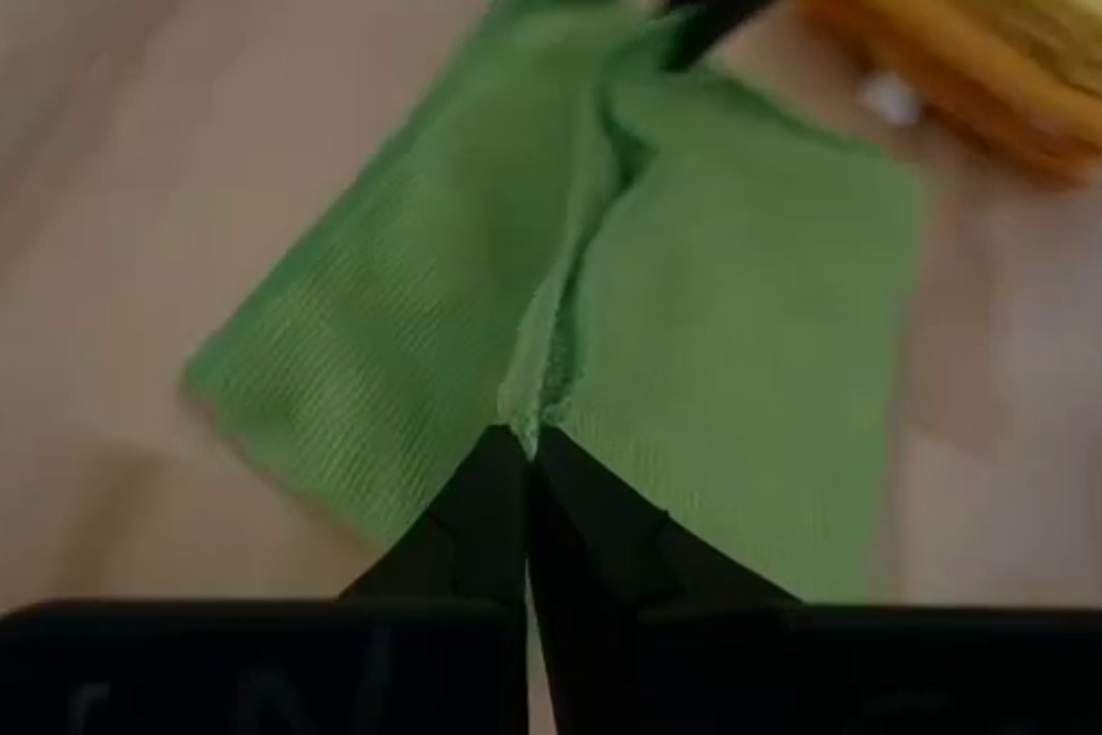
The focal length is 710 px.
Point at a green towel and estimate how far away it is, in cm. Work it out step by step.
Position in the image: (605, 260)
Edges: (371, 164), (871, 531)
Size in the image = √((871 - 371)² + (531 - 164)²) = 620 px
Actual size ≈ 17.5 cm
Depth = focal length · actual size / size in the image = 710 · 17.5 / 620 = 20.0 cm
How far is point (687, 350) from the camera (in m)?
0.198
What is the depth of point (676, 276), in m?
0.205
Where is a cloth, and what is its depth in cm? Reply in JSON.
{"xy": [1061, 130], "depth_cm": 26.6}
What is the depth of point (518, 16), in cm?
21.6
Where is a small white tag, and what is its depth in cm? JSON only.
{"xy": [889, 97], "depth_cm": 27.2}
